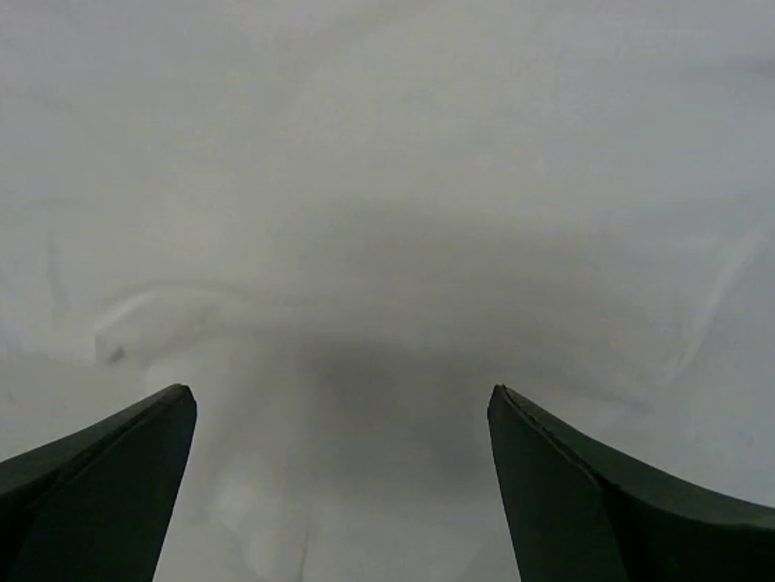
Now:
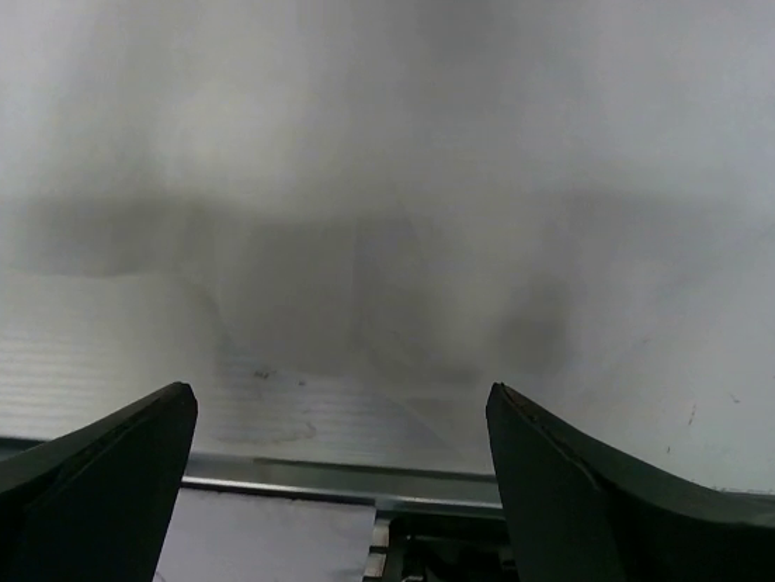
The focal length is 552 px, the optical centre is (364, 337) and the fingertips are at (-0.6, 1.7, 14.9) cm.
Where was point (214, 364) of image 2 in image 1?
[225, 579]
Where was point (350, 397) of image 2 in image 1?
out of view
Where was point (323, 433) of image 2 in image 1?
out of view
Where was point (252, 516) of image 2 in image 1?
out of view
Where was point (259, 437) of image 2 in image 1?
out of view
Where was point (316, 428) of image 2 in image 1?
out of view
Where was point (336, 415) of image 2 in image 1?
out of view
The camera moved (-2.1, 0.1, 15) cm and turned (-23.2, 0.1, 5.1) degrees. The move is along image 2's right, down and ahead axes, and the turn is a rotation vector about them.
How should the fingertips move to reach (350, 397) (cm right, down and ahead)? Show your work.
Same point in image 1: out of view, so can't triangulate
Depth ≈ 17.0 cm
Right of the camera = (x - centre x) * depth / focal length = (350 - 364) * 17.0 / 552 = -0.4 cm
Down from the camera = (y - centre y) * depth / focal length = (397 - 337) * 17.0 / 552 = 1.8 cm
From the fingertips = (right, down, depth) - fingertips = (-0.4, 1.8, 17.0) - (-0.6, 1.7, 14.9) = (0.2, 0.1, 2.1) cm
Between the fingers? maybe
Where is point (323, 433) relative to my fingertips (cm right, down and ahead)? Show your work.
Same point in image 1: out of view, so can't triangulate
Depth ≈ 18.3 cm
Right of the camera = (x - centre x) * depth / focal length = (323 - 364) * 18.3 / 552 = -1.4 cm
Down from the camera = (y - centre y) * depth / focal length = (433 - 337) * 18.3 / 552 = 3.2 cm
From the fingertips = (right, down, depth) - fingertips = (-1.4, 3.2, 18.3) - (-0.6, 1.7, 14.9) = (-0.8, 1.5, 3.4) cm
Between the fingers? no
